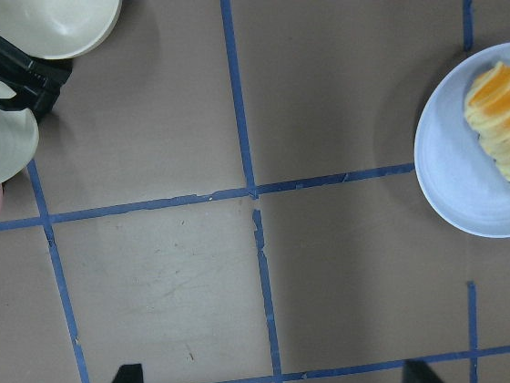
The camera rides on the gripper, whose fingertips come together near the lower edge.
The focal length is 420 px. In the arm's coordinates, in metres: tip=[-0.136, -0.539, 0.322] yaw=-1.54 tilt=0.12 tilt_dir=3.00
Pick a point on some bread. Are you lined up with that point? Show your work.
Bread: at (498, 109)
Spot straight below the gripper: (253, 208)
Offset right in the picture ≈ 0.237 m
Offset up in the picture ≈ 0.104 m
Picture right, in the arm's axes = (cos(yaw), sin(yaw)) = (cos(-1.54), sin(-1.54)) = (0.031, -1.000)
Picture up, in the arm's axes = (-sin(yaw), cos(yaw)) = (1.000, 0.031)
Move = offset right × picture right + offset up × picture up = 0.237 × (0.031, -1.000) + 0.104 × (1.000, 0.031) = (0.111, -0.234) m
Target = tip + move = (-0.136, -0.539) + (0.111, -0.234) = (-0.025, -0.773) m
Length of the move = √(0.111² + (-0.234)²) = 0.259 m
Lined up (within 0.02 m)? 0.259 ≥ 0.02, so no
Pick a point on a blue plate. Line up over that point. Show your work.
Blue plate: at (453, 182)
Spot straight below the gripper: (253, 208)
Offset right in the picture ≈ 0.219 m
Offset up in the picture ≈ 0.028 m
Picture right, in the arm's axes = (cos(yaw), sin(yaw)) = (cos(-1.54), sin(-1.54)) = (0.031, -1.000)
Picture up, in the arm's axes = (-sin(yaw), cos(yaw)) = (1.000, 0.031)
Move = offset right × picture right + offset up × picture up = 0.219 × (0.031, -1.000) + 0.028 × (1.000, 0.031) = (0.035, -0.218) m
Target = tip + move = (-0.136, -0.539) + (0.035, -0.218) = (-0.101, -0.757) m
Length of the move = √(0.035² + (-0.218)²) = 0.221 m
Lined up before moving (within 0.02 m)? 0.221 ≥ 0.02, so no
